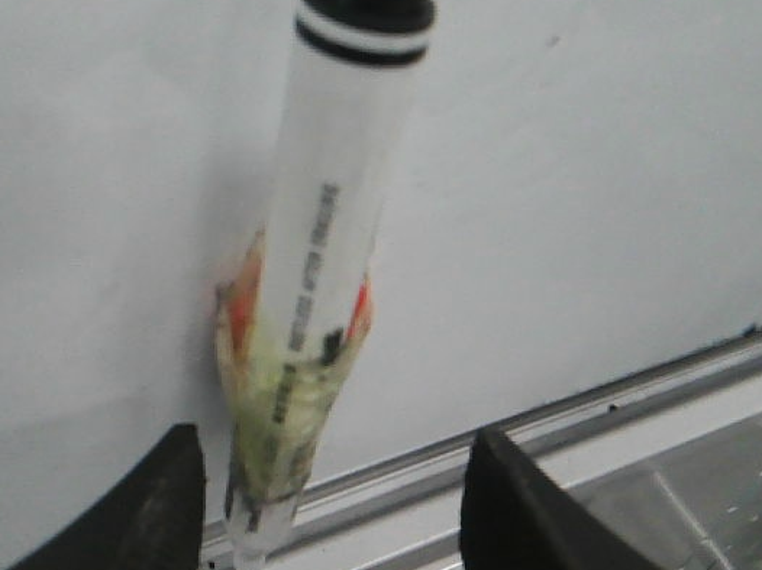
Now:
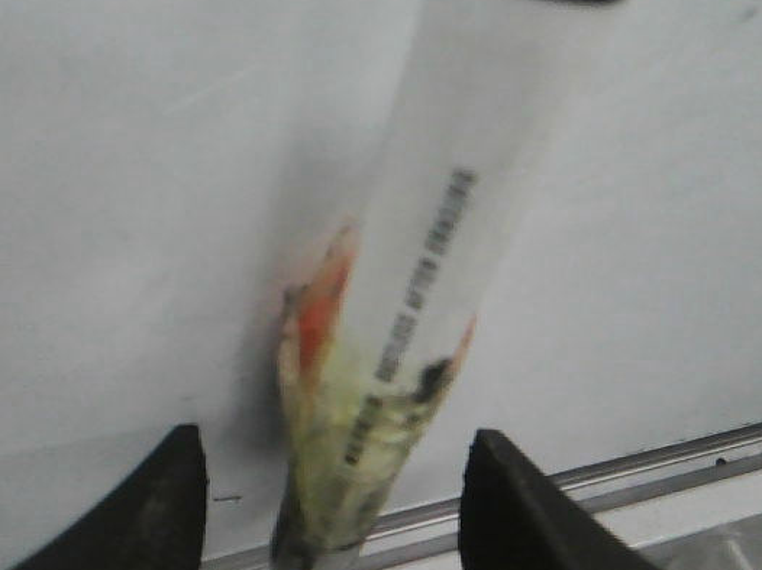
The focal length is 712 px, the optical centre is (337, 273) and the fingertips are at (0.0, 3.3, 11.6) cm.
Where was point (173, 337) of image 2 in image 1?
[126, 334]
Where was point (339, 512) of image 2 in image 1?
[275, 466]
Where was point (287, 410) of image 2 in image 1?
[226, 385]
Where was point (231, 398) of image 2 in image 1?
[181, 383]
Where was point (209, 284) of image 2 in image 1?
[152, 287]
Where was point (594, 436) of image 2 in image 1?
[497, 394]
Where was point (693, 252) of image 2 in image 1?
[548, 231]
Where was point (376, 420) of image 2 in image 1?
[293, 383]
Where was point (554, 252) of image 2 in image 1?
[434, 239]
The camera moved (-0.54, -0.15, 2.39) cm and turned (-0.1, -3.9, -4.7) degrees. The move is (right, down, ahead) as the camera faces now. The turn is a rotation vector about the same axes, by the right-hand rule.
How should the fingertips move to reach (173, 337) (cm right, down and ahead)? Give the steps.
Match in image 1: (126, 334)
Lens distortion: small
Corrected for the turn = (126, 334) rotated by (0.1, 3.9, 4.7) degrees = (174, 316)
Parallax in y = 316 - 337 = -21 px
Pixels from centre = 316 - 273 = 43 px
Depth = (focal length × move down - pixels from centre × move ahead) / parallax = (712 × (-0.15) - 43 × 2.39) / (-21) = (-106.8 - 102.77) / (-21) = -209.57 / (-21) = 10.0 cm
Right of the camera = (x - centre x) × depth / focal length = (173 - 337) × 10.0 / 712 = -2.3 cm
Down from the camera = (y - centre y) × depth / focal length = (337 - 273) × 10.0 / 712 = 0.9 cm
From the fingertips = (right, down, depth) - fingertips = (-2.3, 0.9, 10.0) - (0.0, 3.3, 11.6) = (-2.3, -2.4, -1.6) cm
If I closed now, would that point be between the fingertips? no
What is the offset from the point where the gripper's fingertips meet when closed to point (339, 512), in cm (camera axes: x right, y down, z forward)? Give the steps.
Match in image 1: (275, 466)
Lens distortion: small
Corrected for the turn = (275, 466) rotated by (0.1, 3.9, 4.7) degrees = (308, 460)
Parallax in y = 460 - 512 = -52 px
Pixels from centre = 460 - 273 = 187 px
Depth = (focal length × move down - pixels from centre × move ahead) / parallax = (712 × (-0.15) - 187 × 2.39) / (-52) = (-106.8 - 446.93) / (-52) = -553.73 / (-52) = 10.6 cm
Right of the camera = (x - centre x) × depth / focal length = (339 - 337) × 10.6 / 712 = 0.0 cm
Down from the camera = (y - centre y) × depth / focal length = (512 - 273) × 10.6 / 712 = 3.6 cm
From the fingertips = (right, down, depth) - fingertips = (0.0, 3.6, 10.6) - (0.0, 3.3, 11.6) = (0.0, 0.3, -1.0) cm
If I closed now, would that point be between the fingertips? yes
